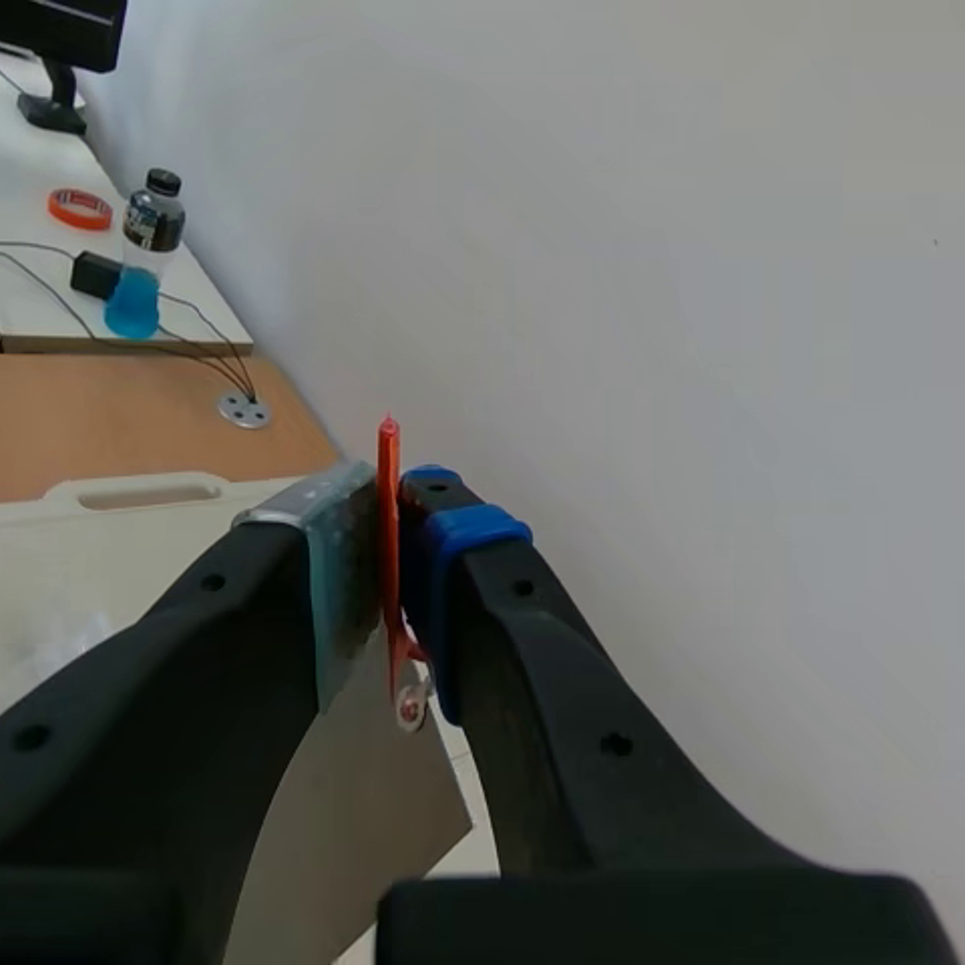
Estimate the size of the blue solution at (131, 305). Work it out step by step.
Actual size: about 9.0 cm
Edges: (131, 268), (131, 336)
Apparent size = 336 - 268 = 68 px
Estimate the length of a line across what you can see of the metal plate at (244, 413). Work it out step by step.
Actual size: about 7.0 cm
Edges: (218, 403), (270, 418)
Apparent size = sqrt((270 - 218)^2 + (418 - 403)^2) = 54 px
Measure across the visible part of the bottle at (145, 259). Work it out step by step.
Actual size: about 22.5 cm
Edges: (130, 336), (164, 170)
Apparent size = sqrt((164 - 130)^2 + (336 - 170)^2) = 169 px
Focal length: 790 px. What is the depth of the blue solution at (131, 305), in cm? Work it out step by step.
Depth = focal length * actual size / apparent size = 790 * 9.0 / 68 = 104.6 cm
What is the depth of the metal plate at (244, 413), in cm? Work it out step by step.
Depth = focal length * actual size / apparent size = 790 * 7.0 / 54 = 102.4 cm
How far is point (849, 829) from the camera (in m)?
0.632
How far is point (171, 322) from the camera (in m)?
1.116
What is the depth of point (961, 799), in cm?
57.2
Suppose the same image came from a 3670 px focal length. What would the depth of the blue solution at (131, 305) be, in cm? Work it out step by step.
Depth = focal length * actual size / apparent size = 3670 * 9.0 / 68 = 485.7 cm
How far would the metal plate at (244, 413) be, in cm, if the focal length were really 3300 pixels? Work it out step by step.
Depth = focal length * actual size / apparent size = 3300 * 7.0 / 54 = 427.8 cm
